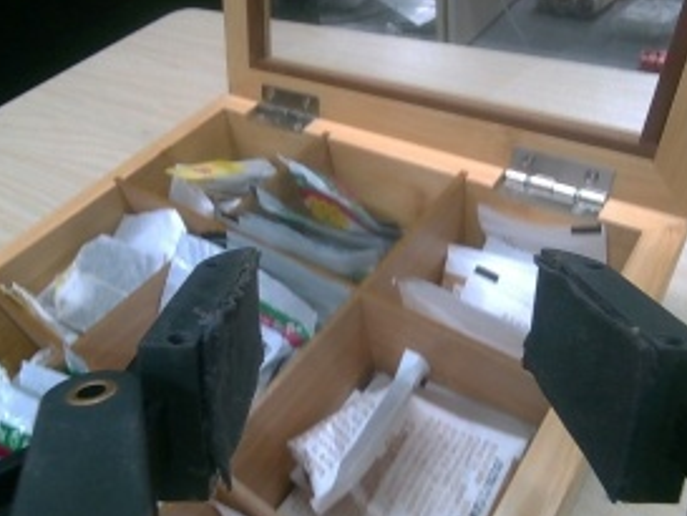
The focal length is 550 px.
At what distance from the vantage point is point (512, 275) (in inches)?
8.08

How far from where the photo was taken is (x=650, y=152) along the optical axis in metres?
0.180

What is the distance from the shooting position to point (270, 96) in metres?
0.274

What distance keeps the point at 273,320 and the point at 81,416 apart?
124 mm

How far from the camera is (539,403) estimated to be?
0.514 ft

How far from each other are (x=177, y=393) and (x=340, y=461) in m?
0.084

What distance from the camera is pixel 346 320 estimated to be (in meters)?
0.176

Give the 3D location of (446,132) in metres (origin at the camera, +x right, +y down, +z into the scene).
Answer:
(0.042, -0.051, 0.222)

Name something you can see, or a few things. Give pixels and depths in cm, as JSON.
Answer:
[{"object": "white sachet", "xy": [356, 431], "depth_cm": 15.0}, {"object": "hinge", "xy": [557, 182], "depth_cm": 20.1}]

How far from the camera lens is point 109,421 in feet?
0.199

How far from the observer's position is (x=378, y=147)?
9.27 inches

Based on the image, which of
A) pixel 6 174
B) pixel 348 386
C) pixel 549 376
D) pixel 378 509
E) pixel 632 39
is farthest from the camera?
pixel 632 39

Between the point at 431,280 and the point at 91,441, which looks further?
the point at 431,280

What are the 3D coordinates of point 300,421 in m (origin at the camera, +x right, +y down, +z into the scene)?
(-0.014, 0.052, 0.176)

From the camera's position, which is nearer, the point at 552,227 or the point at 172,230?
the point at 552,227

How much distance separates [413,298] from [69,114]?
41.2 cm

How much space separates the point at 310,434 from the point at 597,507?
0.109m

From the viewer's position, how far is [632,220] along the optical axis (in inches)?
7.18
